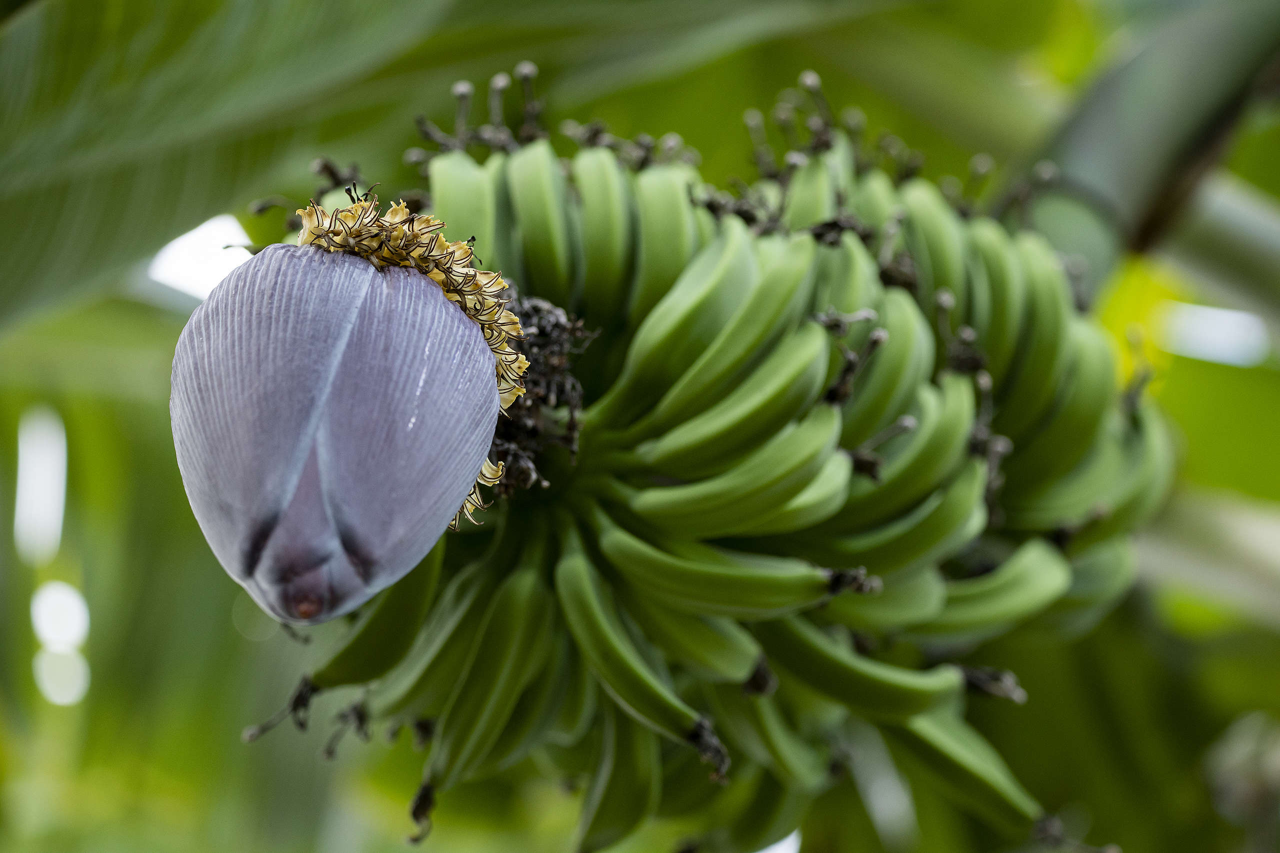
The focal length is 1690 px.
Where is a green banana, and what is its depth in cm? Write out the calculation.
Pixel: (622, 654)
Edge pixels: (561, 523), (722, 774)
Size in the image = sqrt((722 - 561)^2 + (774 - 523)^2) = 298 px
True size ≈ 12.5 cm
Distance = focal length * true size / size in the image = 1690 * 12.5 / 298 = 70.9 cm
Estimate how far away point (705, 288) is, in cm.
73.4
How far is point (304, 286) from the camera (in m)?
0.537
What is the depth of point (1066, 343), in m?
0.944
